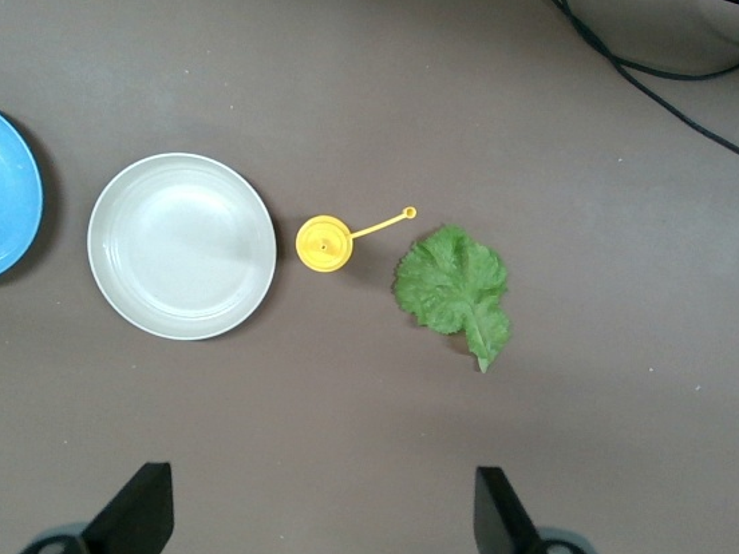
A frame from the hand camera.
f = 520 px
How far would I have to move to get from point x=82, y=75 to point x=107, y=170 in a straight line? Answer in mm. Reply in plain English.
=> Just about 101 mm.
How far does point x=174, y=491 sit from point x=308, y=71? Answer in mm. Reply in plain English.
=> Around 507 mm, point to point.
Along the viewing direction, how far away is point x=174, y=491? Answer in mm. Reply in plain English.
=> I'd say 606 mm.
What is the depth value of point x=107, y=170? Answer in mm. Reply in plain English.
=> Approximately 556 mm.
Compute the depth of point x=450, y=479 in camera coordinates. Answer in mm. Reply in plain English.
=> Its depth is about 622 mm.
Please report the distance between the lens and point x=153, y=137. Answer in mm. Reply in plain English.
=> Estimated at 555 mm.
